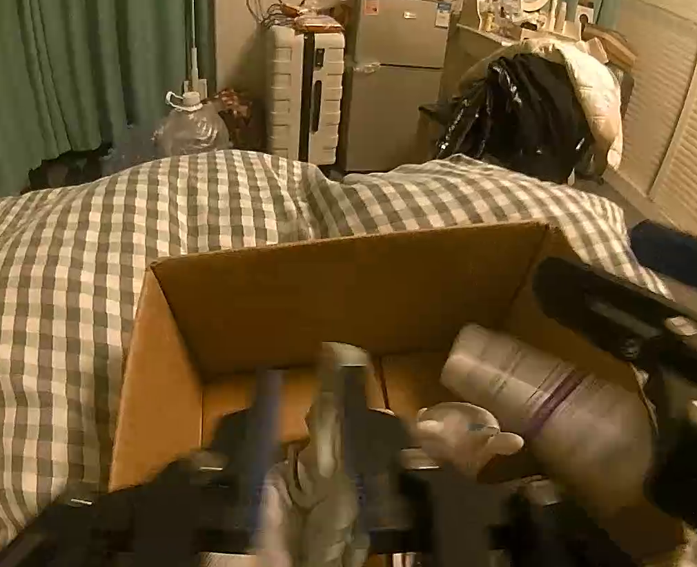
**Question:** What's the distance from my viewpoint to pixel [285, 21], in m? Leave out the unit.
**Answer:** 1.413

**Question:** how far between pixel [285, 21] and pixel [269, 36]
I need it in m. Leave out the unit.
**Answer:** 0.094

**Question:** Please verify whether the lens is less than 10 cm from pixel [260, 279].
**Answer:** no

